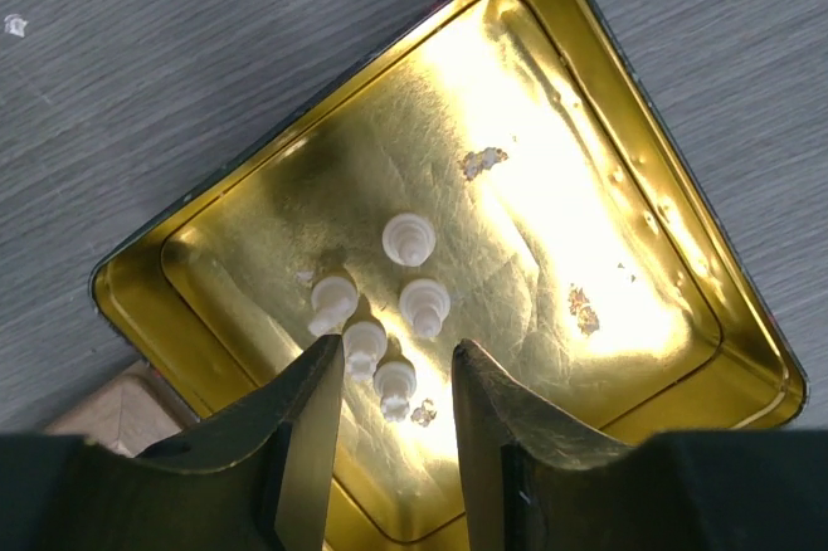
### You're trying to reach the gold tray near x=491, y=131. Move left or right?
right

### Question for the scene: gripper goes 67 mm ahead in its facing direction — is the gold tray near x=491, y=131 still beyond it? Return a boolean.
true

